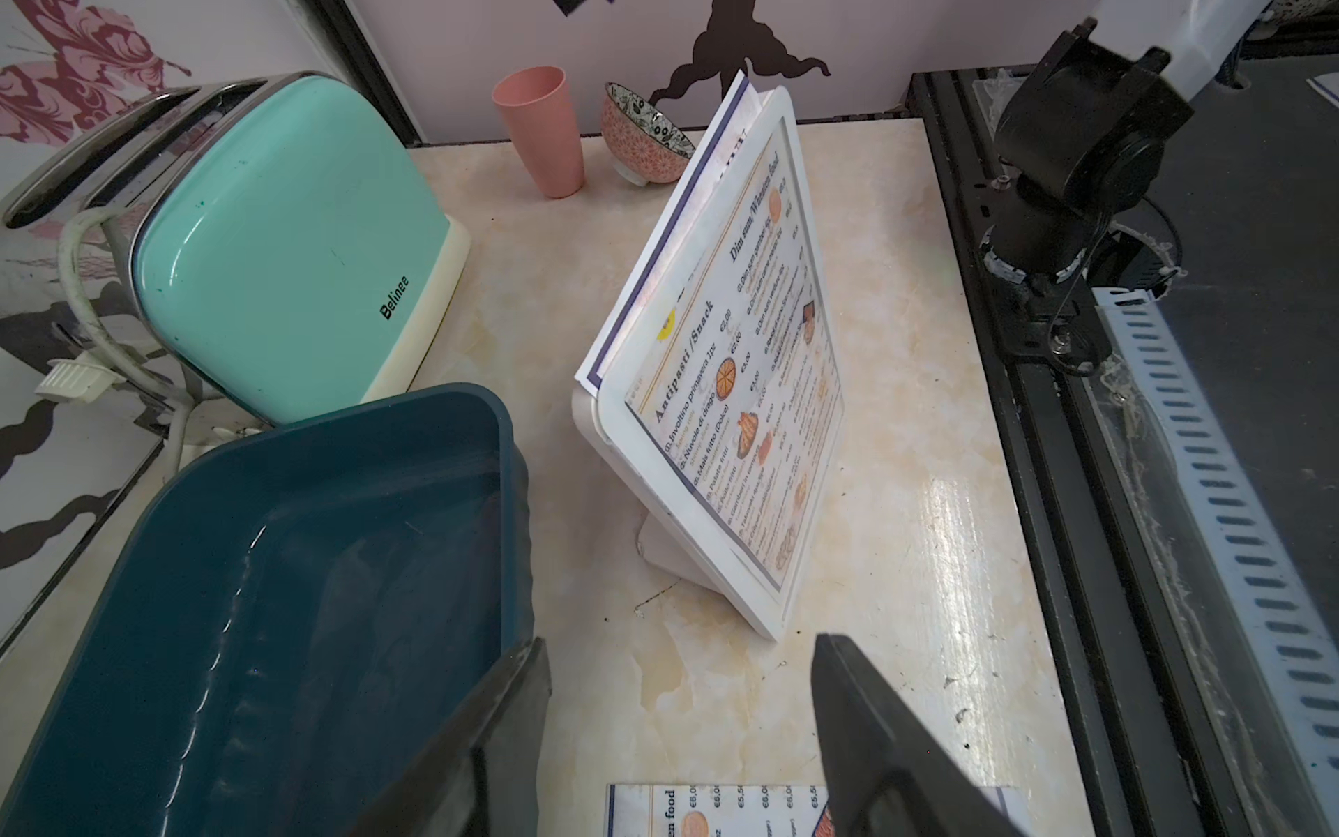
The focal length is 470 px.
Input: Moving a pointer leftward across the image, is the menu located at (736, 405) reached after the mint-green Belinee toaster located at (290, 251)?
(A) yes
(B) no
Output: B
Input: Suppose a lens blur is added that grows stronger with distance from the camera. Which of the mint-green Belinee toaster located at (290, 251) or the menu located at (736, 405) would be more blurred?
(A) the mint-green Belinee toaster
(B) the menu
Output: A
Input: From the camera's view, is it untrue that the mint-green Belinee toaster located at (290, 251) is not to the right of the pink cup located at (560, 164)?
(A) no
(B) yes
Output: A
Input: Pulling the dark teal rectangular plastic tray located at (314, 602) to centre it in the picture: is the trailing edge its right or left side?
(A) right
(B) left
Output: B
